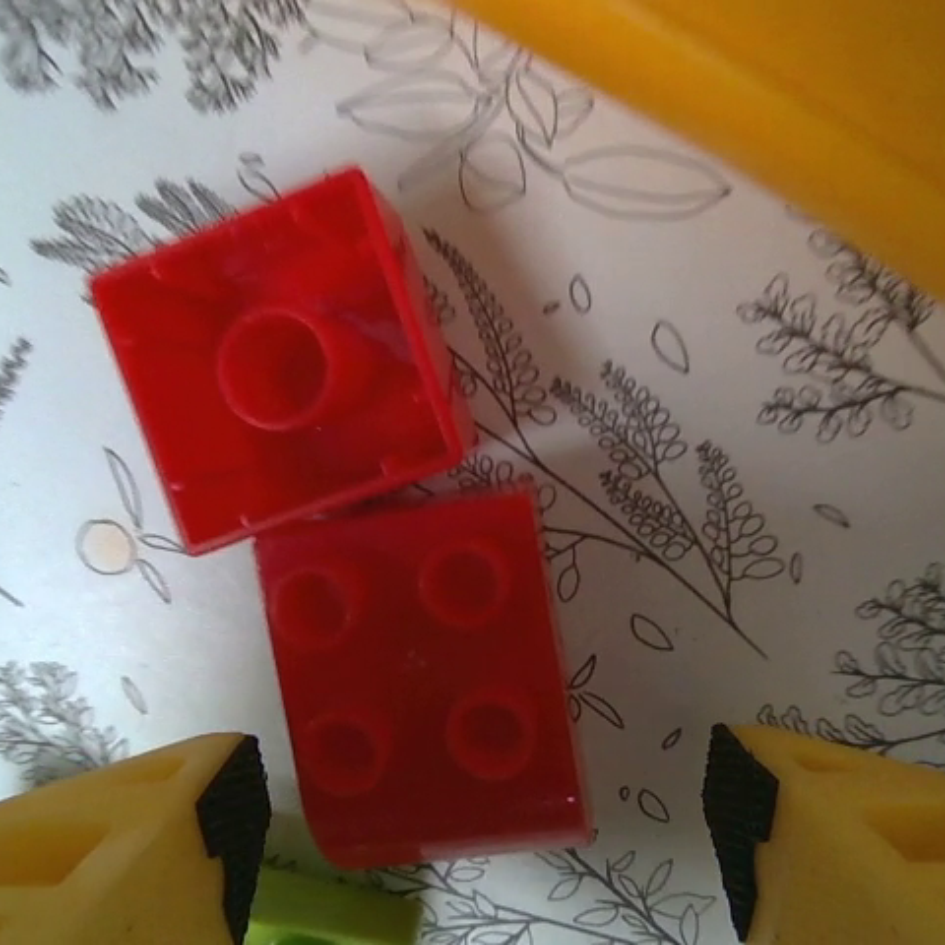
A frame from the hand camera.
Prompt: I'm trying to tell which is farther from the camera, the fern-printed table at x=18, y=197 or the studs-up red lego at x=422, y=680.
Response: fern-printed table

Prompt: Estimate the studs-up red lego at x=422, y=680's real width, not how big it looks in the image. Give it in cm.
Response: 3.1

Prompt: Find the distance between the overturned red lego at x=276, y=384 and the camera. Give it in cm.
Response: 8.1

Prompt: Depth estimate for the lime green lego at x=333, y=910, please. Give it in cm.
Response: 10.1

